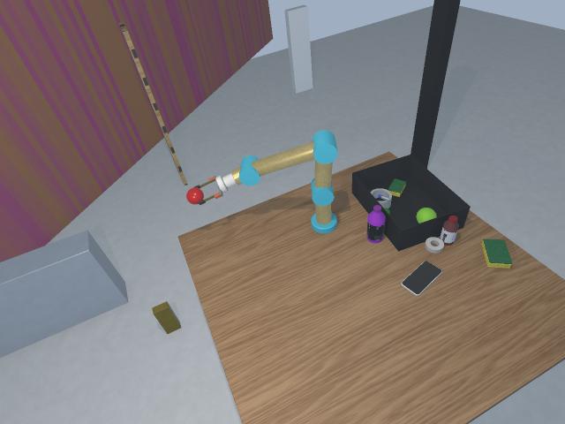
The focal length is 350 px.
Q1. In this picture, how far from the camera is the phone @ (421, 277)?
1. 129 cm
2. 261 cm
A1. 1

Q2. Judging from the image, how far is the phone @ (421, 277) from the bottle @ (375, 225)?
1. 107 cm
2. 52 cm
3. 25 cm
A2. 3

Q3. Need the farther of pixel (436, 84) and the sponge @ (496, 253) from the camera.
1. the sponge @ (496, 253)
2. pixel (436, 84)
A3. 2

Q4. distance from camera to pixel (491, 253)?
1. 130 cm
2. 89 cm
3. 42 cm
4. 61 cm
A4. 1

